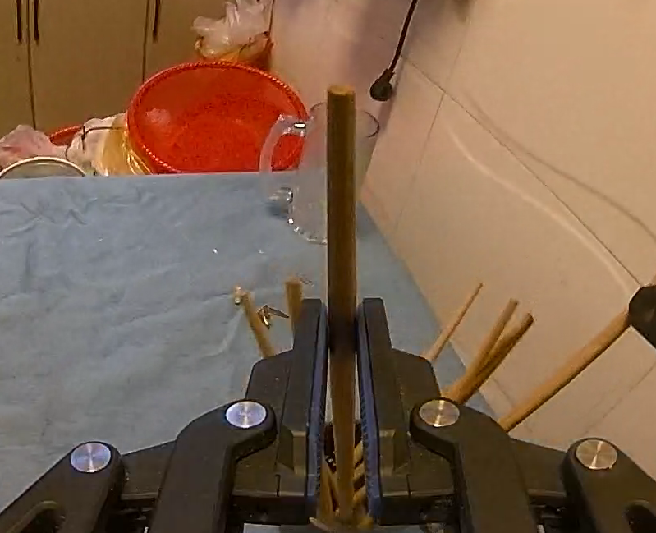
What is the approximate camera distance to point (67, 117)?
4.612ft

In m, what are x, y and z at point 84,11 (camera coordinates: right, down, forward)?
(-0.710, -0.699, 1.188)

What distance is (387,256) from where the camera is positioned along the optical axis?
2.014ft

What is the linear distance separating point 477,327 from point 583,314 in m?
0.185

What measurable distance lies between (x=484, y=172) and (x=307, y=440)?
58.7 cm

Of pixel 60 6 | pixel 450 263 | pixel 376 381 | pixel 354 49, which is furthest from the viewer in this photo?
pixel 60 6

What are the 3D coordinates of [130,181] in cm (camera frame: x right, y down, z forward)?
(-25.3, -10.3, 60.5)

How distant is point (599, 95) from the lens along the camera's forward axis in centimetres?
42.9

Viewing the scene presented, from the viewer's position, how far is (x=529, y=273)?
562 millimetres

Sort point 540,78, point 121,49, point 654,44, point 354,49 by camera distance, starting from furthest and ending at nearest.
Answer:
point 121,49, point 354,49, point 540,78, point 654,44

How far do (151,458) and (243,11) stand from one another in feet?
4.140

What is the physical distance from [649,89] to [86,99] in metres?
1.507

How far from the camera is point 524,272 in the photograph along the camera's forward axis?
0.570 m

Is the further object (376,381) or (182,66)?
(182,66)

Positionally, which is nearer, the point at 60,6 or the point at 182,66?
the point at 182,66

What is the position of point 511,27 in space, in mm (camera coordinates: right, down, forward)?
(220, -277, 519)

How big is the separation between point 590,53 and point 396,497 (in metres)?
0.502

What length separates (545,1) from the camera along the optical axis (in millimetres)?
462

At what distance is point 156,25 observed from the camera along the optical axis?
51.22 inches

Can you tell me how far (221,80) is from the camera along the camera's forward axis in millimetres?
983

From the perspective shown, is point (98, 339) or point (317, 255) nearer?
point (98, 339)

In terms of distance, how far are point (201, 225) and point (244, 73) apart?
0.527 meters

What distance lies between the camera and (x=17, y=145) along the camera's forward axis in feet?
2.705
